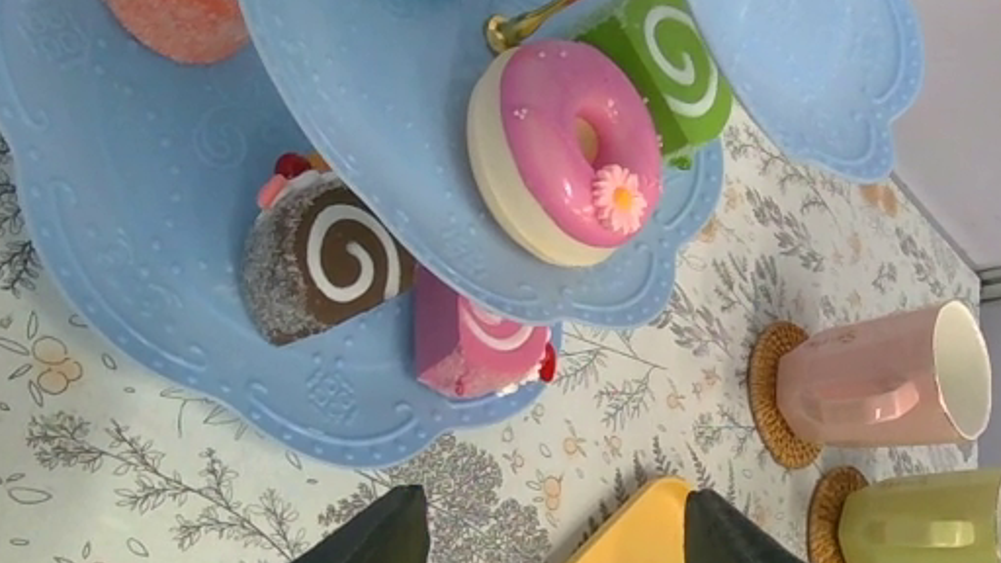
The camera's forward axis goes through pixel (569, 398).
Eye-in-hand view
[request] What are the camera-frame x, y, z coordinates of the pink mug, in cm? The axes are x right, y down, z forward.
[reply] [17.7, -1.0, 47.1]
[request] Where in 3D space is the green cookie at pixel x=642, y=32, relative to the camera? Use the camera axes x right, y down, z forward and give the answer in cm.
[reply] [2.4, -12.0, 27.4]
